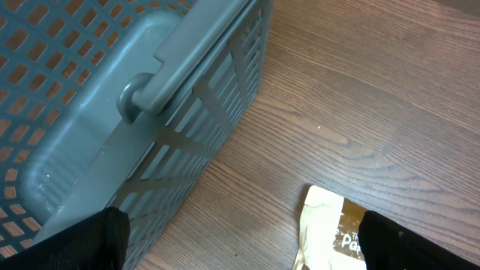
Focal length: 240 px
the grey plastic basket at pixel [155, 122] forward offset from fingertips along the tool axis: 3.9 cm
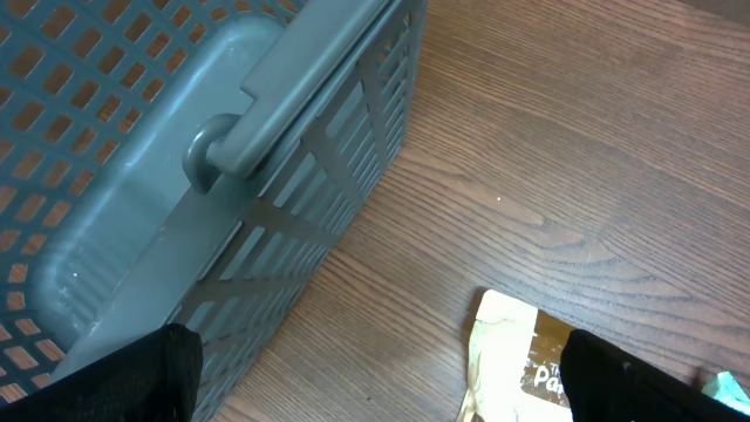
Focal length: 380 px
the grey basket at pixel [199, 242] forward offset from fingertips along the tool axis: 2.9 cm
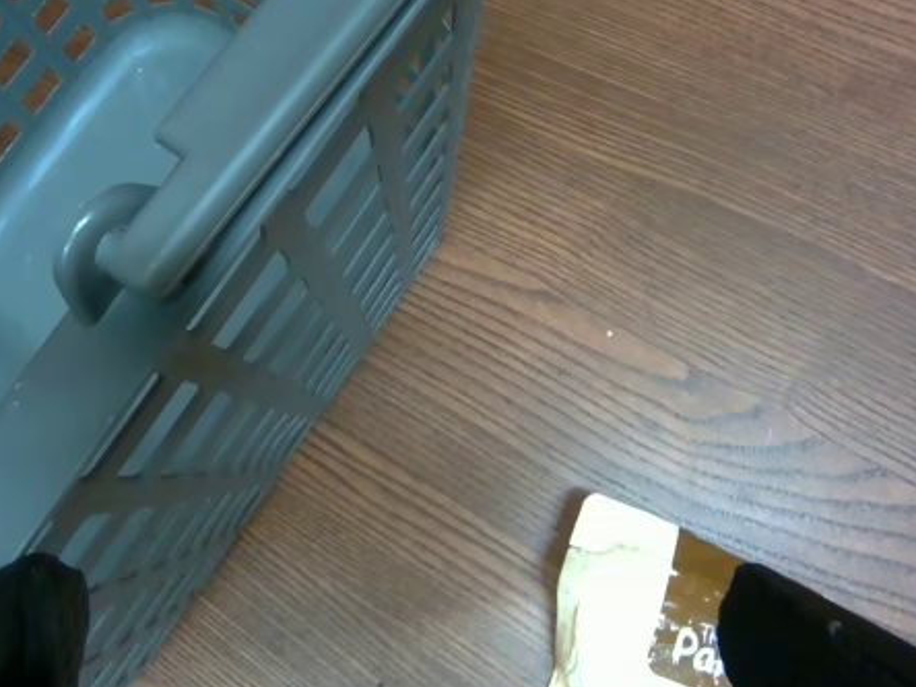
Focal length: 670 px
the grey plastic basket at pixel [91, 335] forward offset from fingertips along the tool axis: 3.8 cm
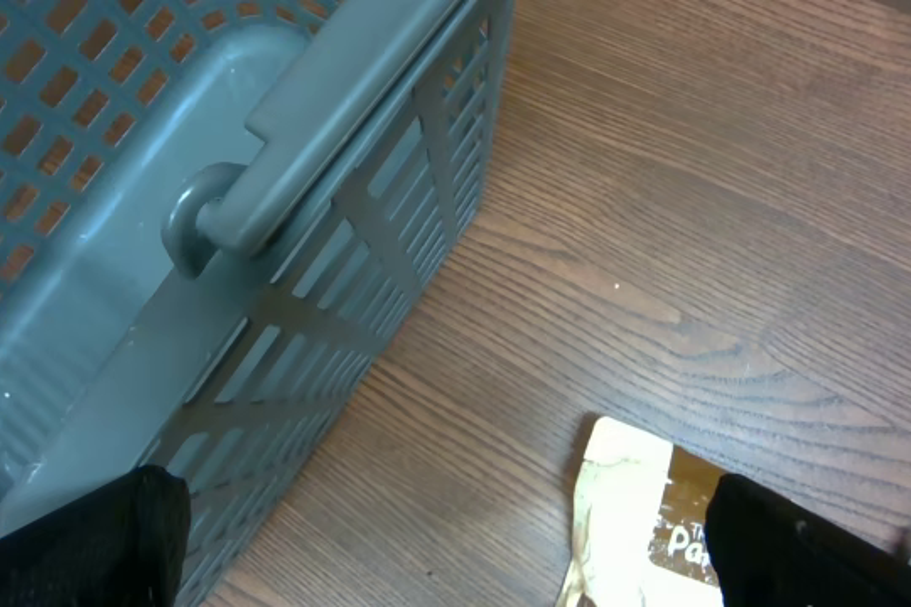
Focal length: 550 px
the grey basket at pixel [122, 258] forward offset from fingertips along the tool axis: 28.2 cm
